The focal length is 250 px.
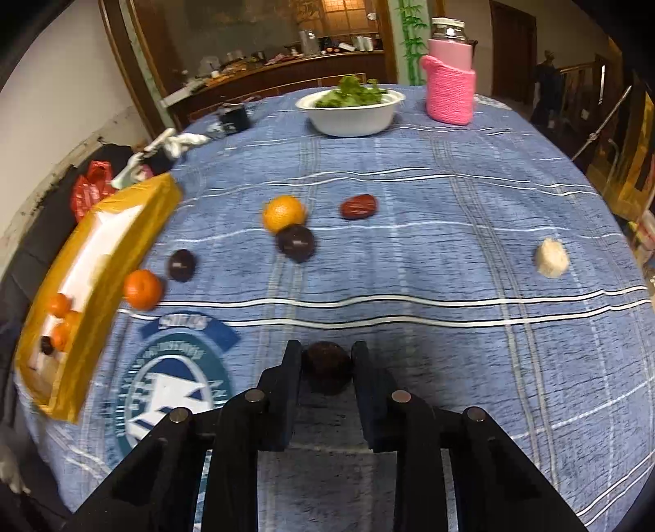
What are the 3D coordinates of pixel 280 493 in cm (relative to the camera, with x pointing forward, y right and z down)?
(9.1, -2.2, 10.6)

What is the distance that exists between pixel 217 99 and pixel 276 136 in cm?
102.1

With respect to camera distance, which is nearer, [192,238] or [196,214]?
[192,238]

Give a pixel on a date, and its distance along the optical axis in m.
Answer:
(358, 207), 0.186 m

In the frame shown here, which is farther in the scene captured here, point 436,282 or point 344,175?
point 344,175

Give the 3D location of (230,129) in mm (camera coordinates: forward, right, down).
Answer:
(380, -173, -282)

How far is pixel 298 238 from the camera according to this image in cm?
16.6

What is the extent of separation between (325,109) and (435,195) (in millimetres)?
164

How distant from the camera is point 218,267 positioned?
0.189 m

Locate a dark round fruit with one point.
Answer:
(328, 364)

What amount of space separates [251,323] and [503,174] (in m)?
0.285

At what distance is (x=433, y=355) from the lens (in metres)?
0.121

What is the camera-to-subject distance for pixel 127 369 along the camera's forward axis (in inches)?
5.75

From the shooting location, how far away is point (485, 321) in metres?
0.125

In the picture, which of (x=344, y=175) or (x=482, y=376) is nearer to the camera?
(x=482, y=376)

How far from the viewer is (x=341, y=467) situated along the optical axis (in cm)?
9.7

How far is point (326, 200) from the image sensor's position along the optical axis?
0.704 feet

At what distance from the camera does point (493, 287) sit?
5.36 inches

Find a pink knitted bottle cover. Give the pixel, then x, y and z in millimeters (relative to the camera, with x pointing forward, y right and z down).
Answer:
(449, 92), at (252, 182, -275)

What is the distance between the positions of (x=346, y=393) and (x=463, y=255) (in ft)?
0.391
